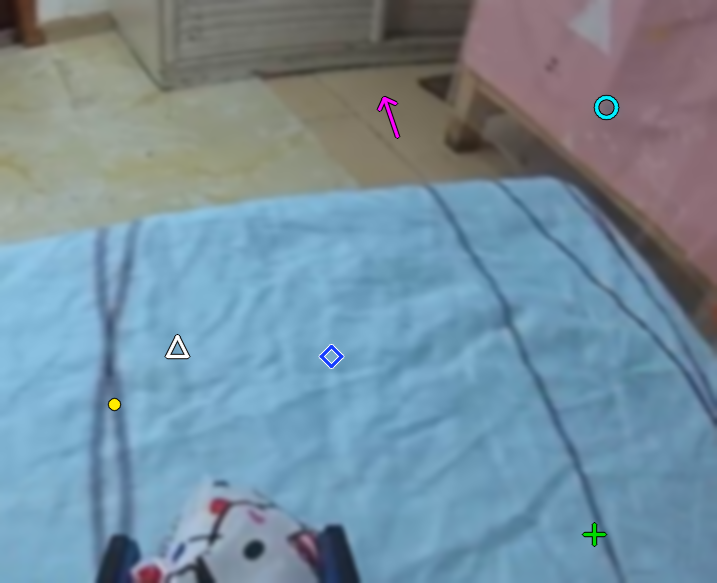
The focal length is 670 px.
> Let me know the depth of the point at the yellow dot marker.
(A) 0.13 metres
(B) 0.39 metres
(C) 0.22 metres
(C)
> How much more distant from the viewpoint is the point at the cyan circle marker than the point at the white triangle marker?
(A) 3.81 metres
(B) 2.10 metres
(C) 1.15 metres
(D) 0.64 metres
(C)
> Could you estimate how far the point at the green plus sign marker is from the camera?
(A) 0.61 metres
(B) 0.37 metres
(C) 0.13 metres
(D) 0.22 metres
(D)
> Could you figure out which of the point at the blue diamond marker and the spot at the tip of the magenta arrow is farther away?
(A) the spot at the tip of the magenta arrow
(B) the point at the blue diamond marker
(A)
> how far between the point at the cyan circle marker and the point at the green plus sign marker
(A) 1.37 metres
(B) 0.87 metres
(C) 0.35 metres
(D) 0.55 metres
(A)
